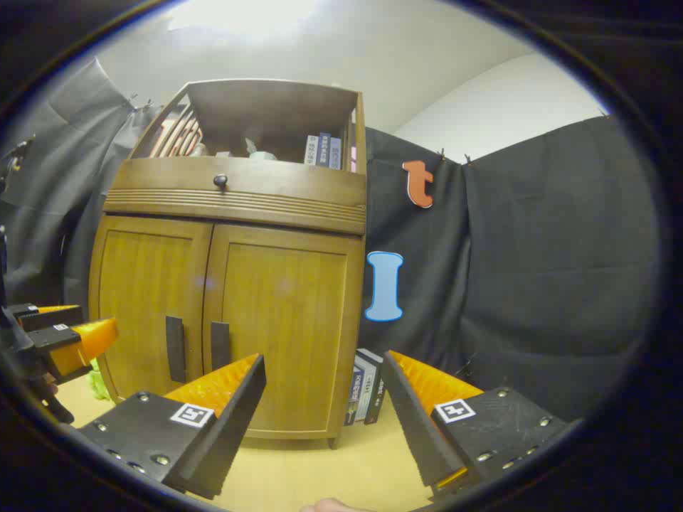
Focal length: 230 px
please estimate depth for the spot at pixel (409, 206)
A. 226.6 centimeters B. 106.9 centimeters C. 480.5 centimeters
B
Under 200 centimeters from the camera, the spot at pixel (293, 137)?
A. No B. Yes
B
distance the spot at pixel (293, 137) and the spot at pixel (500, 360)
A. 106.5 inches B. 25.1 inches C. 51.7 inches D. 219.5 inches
C
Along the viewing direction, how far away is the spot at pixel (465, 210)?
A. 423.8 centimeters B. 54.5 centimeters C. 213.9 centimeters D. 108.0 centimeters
D
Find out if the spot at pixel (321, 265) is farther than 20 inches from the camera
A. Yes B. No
B
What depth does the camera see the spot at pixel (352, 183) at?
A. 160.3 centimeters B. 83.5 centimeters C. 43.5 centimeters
C
